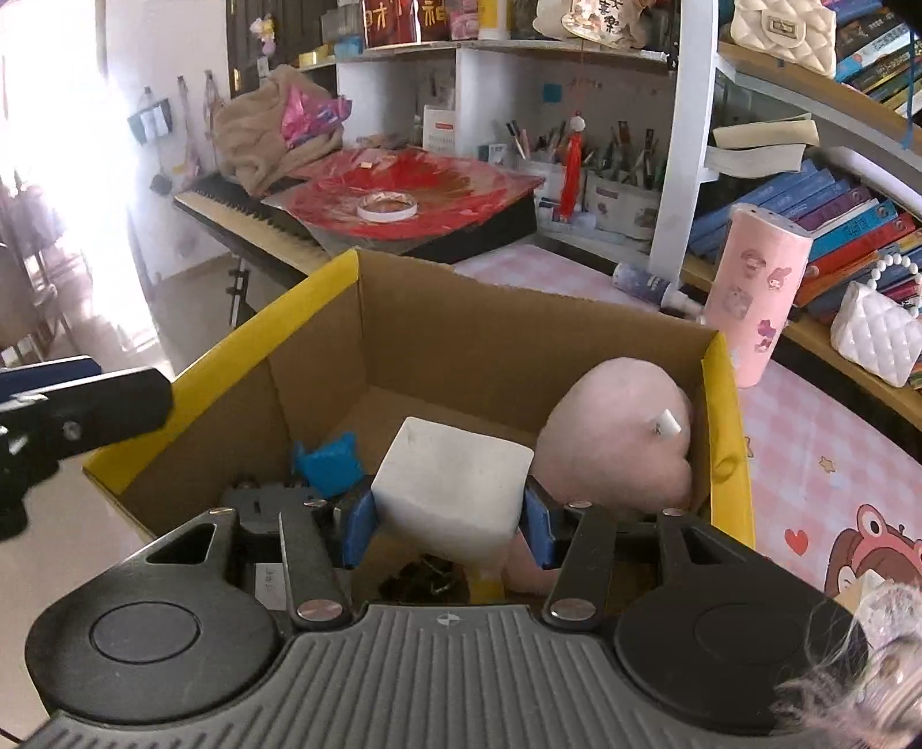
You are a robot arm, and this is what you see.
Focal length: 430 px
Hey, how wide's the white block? 0.045 m
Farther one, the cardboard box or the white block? the cardboard box
